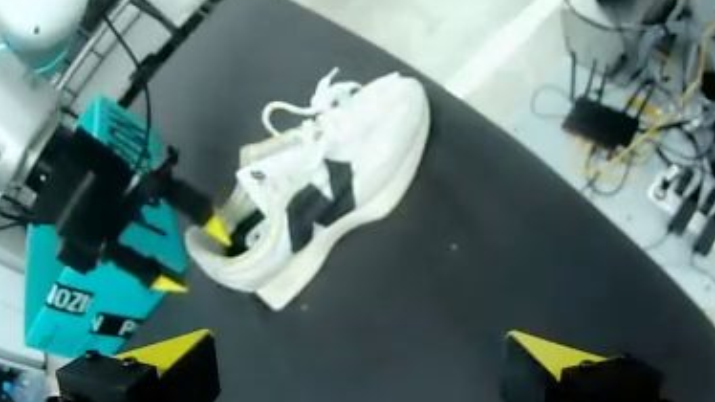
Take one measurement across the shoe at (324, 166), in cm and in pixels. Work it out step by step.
Physical span ~ 25.5 cm
Opposite edges: (247, 291), (379, 78)
Span in pixels = sqrt((379 - 247)**2 + (291 - 78)**2) = 251 px
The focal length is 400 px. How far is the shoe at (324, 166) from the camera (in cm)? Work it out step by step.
Distance from the camera = focal length * physical span / span in pixels = 400 * 25.5 / 251 = 40.6 cm
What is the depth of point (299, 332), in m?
0.395
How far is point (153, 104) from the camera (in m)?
0.850
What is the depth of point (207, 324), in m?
0.462
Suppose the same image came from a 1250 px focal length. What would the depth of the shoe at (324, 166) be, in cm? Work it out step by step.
Distance from the camera = focal length * physical span / span in pixels = 1250 * 25.5 / 251 = 127.0 cm
